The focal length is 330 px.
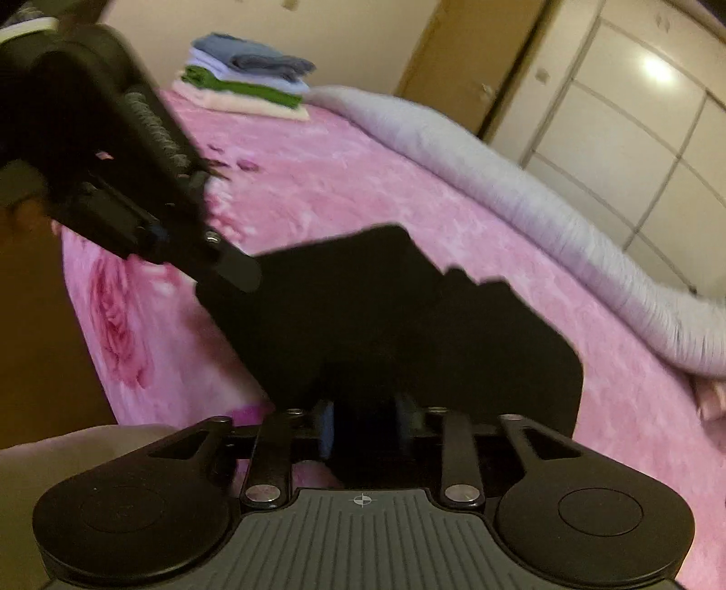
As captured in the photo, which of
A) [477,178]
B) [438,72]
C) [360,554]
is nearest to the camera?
[360,554]

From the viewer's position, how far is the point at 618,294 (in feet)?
2.23

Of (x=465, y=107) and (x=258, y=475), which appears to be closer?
(x=258, y=475)

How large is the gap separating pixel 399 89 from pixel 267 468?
2560 mm

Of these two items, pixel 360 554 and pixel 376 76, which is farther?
pixel 376 76

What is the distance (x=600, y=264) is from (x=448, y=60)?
187.6 centimetres

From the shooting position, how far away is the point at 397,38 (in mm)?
1661

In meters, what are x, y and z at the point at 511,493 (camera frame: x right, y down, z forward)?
(0.030, 0.035, 0.054)

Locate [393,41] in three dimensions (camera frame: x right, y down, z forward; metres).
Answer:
(0.226, -1.805, 1.663)

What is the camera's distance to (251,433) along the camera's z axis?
8.4 centimetres

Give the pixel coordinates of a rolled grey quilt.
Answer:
[522,195]

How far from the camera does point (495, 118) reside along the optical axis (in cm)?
177.1

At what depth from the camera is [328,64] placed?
157.6 cm

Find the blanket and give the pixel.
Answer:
(318, 182)

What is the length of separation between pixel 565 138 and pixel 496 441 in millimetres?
2285

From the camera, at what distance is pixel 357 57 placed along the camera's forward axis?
1.64m

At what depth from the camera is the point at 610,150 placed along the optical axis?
1.46 m

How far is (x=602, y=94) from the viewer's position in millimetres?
1313

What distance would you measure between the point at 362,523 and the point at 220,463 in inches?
1.59
